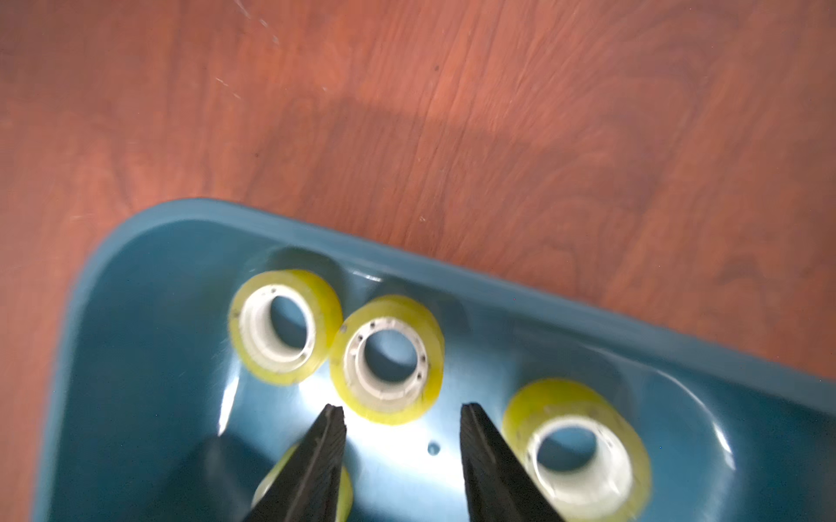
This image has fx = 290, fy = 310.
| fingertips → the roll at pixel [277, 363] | 6.9 cm |
